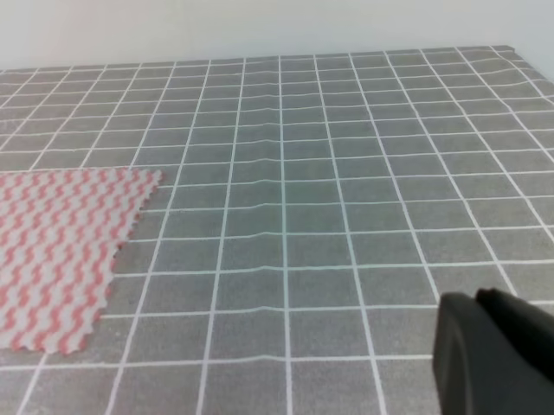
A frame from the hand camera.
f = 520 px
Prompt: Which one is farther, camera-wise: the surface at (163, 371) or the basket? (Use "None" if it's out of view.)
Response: None

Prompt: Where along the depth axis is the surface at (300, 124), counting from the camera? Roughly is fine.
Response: 0.54 meters.

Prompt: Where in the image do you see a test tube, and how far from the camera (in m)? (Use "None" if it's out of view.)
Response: None

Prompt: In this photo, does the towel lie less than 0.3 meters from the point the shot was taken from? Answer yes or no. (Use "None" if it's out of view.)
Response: no

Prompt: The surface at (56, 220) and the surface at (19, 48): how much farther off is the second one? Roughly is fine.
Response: About 0.29 meters further away.

